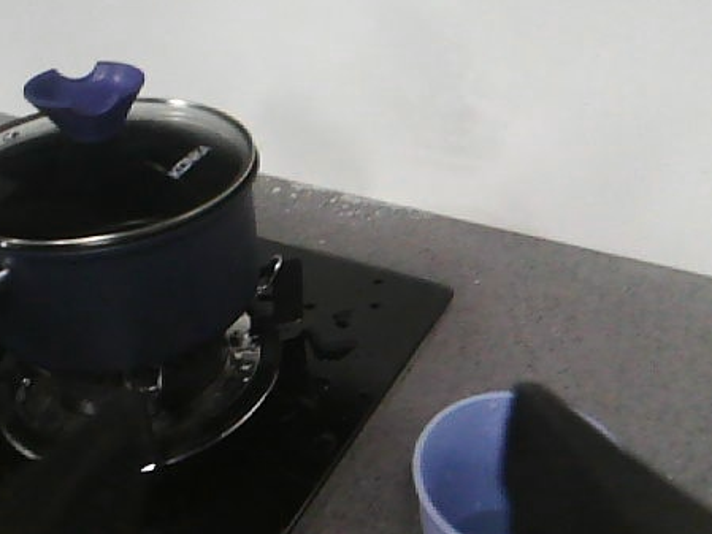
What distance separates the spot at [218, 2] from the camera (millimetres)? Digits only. 651
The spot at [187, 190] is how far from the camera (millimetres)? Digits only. 401
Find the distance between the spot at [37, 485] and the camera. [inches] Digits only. 3.9
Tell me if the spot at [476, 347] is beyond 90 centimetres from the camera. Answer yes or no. No.
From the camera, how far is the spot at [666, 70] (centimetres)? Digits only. 52.5
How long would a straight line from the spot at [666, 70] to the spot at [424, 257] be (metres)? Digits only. 0.215
